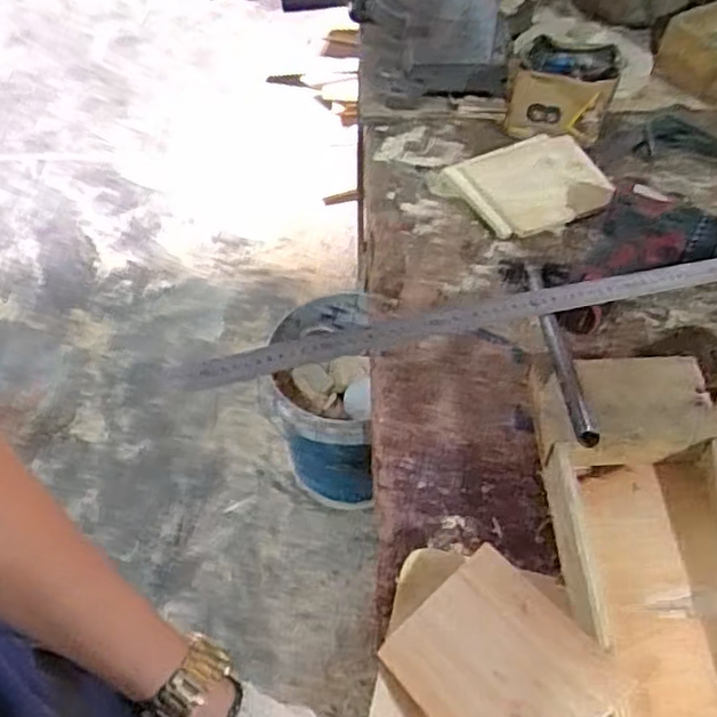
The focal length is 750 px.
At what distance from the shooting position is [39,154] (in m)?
2.03

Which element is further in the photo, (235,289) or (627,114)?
(235,289)

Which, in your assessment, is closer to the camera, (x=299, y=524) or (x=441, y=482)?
(x=441, y=482)

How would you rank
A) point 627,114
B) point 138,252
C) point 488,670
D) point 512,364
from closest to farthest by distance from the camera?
point 488,670 → point 512,364 → point 627,114 → point 138,252

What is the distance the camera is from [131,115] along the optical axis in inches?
82.87

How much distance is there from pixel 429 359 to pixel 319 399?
0.63 m

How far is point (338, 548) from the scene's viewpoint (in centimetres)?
135.8

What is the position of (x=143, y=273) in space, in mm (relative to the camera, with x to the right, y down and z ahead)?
(-509, -201, 1767)

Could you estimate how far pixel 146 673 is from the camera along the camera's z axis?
0.36m

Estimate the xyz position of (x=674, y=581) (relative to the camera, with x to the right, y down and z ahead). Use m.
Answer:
(0.225, 0.159, 0.533)

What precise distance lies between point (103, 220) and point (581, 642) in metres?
1.68

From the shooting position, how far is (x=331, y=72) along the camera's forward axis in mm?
2037

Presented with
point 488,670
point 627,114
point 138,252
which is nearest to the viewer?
point 488,670

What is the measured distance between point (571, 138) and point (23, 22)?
7.495ft

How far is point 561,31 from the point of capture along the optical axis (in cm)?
96.6

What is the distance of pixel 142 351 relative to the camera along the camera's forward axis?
164.3 cm

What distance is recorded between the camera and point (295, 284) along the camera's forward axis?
1.70m

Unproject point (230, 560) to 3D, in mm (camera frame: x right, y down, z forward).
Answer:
(-235, 369, 1367)

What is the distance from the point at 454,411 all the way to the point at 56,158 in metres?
1.73

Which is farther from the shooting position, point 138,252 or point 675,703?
point 138,252

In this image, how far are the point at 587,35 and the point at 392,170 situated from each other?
0.33m

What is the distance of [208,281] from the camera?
68.69 inches

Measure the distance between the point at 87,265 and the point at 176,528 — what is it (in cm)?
73.9
